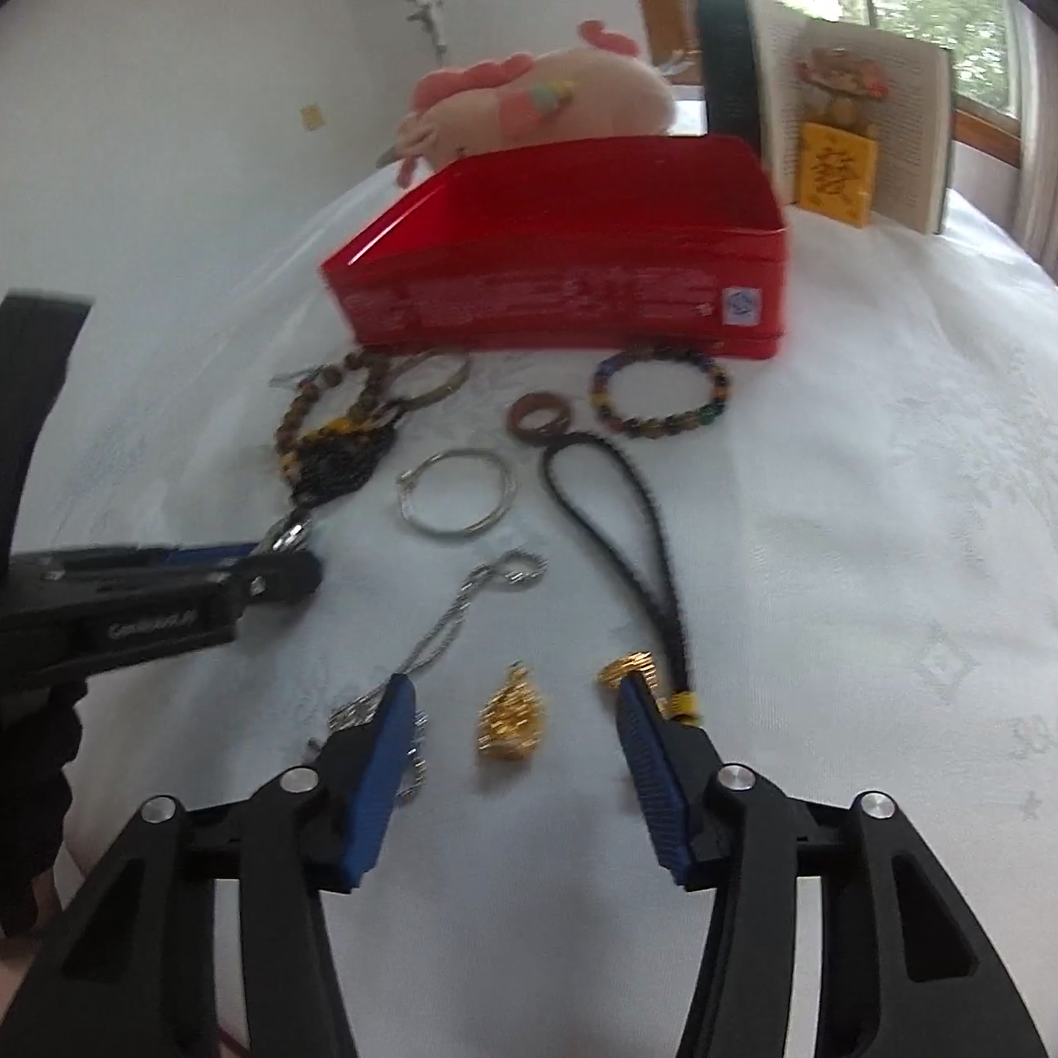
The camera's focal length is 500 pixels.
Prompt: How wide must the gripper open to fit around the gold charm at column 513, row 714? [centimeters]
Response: 1.8

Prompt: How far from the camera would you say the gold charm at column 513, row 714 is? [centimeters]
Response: 14.2

